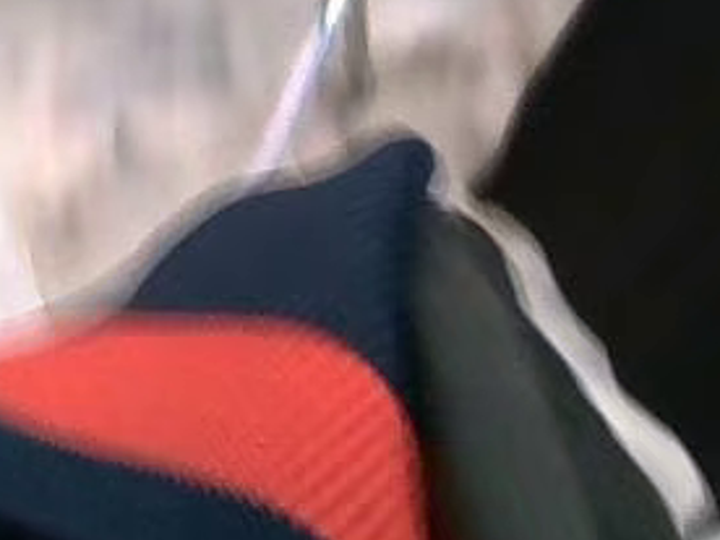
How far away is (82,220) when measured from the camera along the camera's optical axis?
100.2 centimetres

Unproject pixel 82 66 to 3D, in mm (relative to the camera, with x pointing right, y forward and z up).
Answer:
(-306, 1117, 225)

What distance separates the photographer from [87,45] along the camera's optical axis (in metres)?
1.138

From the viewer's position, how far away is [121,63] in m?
1.137

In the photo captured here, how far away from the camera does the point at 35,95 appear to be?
1075 mm

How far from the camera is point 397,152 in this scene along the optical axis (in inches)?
3.80

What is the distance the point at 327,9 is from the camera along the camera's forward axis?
83.6cm

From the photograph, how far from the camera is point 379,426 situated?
0.240 feet

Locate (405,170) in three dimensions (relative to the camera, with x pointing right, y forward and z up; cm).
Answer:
(0.4, 9.2, 0.9)

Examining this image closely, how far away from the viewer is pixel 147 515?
0.229 ft

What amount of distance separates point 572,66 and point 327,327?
0.851m

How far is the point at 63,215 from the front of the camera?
3.278 ft

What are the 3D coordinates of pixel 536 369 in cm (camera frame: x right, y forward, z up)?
(1.2, 7.7, -0.7)
